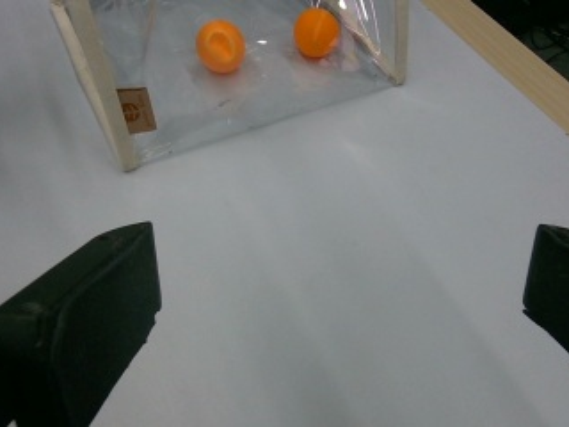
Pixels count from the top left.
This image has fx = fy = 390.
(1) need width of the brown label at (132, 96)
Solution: Approx. 1.8 centimetres.
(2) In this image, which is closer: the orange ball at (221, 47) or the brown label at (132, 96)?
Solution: The brown label.
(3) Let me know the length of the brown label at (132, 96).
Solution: Approx. 2.8 centimetres.
